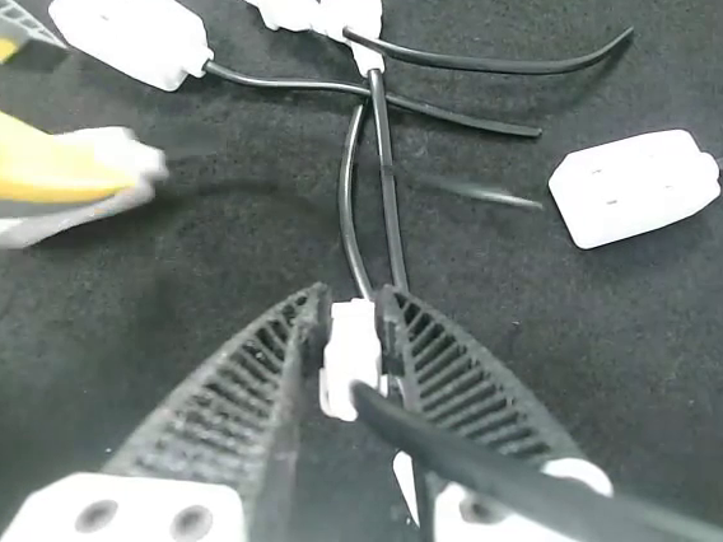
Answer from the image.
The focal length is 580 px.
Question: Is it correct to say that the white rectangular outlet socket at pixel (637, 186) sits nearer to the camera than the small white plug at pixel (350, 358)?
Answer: No

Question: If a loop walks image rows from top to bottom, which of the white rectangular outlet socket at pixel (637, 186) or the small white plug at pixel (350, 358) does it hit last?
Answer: The small white plug

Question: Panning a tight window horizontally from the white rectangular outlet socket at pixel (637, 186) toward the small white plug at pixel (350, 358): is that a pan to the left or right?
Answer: Left

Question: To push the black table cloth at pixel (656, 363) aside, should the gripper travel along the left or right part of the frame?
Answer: Right

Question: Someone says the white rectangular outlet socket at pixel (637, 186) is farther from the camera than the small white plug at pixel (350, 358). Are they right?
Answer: Yes

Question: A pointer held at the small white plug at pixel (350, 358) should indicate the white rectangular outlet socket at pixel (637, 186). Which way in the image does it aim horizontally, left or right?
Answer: Right

